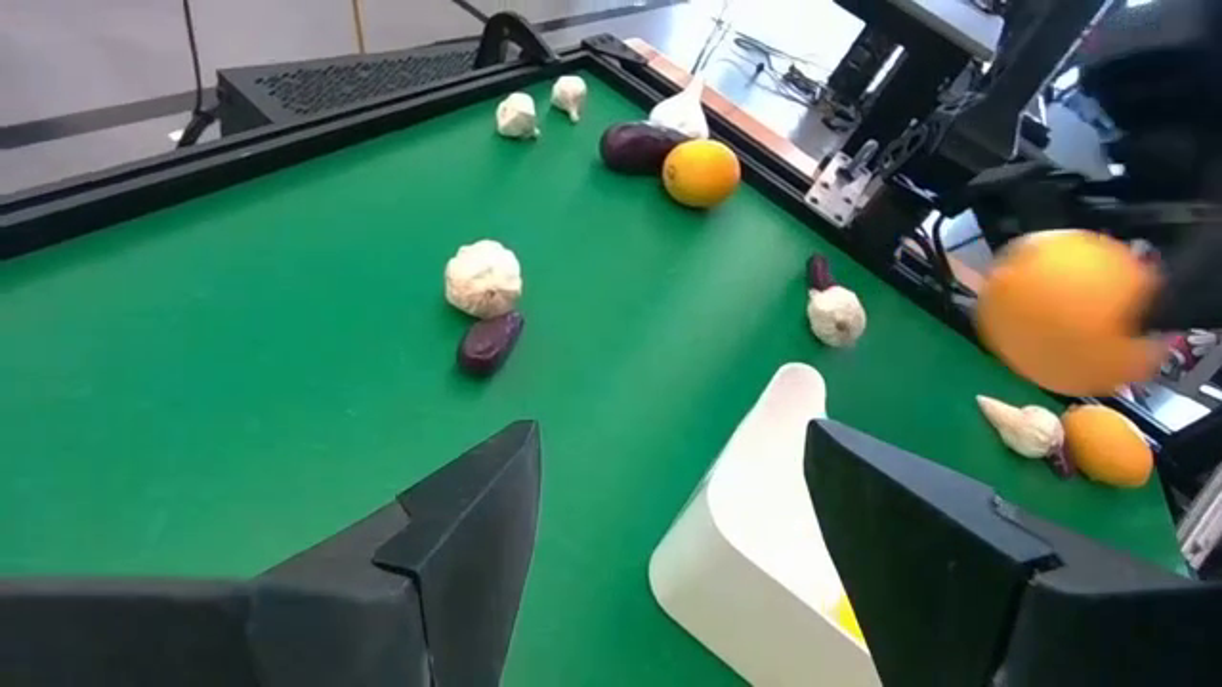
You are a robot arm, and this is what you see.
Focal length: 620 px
**Question:** Is the whitish garlic-like bulb at pixel (482, 268) too wide for the jaws at an opening of 7 centimetres?
**Answer:** no

**Question:** Compared to the garlic bulb at pixel (569, 86), is the small dark purple vegetable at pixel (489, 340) down or up on screen?
**Answer:** down

**Question:** Looking at the frame, which way is the whitish garlic-like bulb at pixel (482, 268) from the garlic bulb at pixel (569, 86), up or down?
**Answer:** down

